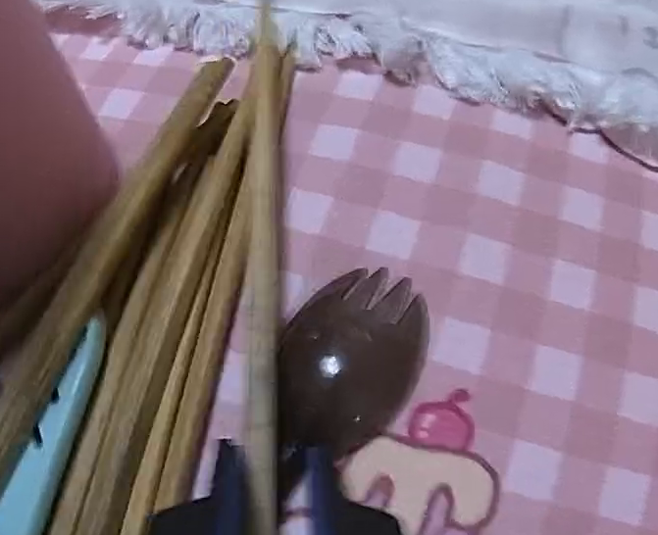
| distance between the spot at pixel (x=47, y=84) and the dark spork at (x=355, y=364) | 99 mm |
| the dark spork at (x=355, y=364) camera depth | 135 mm |
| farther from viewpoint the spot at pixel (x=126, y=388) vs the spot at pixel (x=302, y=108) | the spot at pixel (x=302, y=108) |
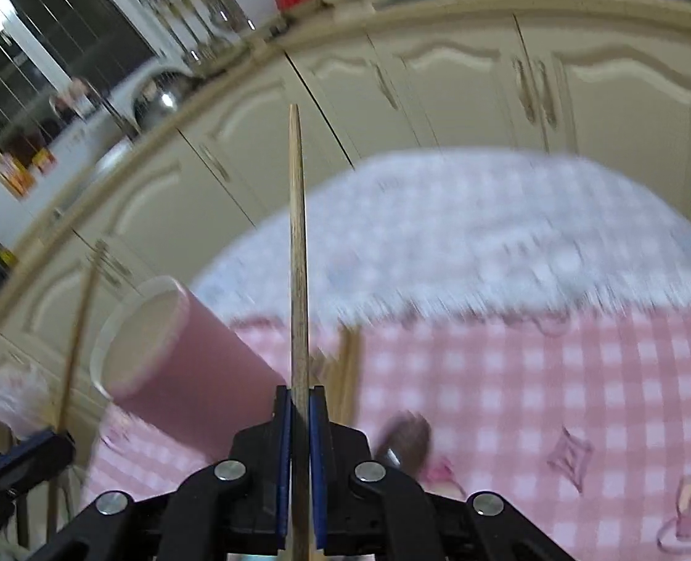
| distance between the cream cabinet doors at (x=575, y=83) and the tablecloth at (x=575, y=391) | 590 mm |
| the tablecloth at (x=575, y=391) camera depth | 173 mm |
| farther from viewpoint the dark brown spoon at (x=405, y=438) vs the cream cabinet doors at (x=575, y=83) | the cream cabinet doors |
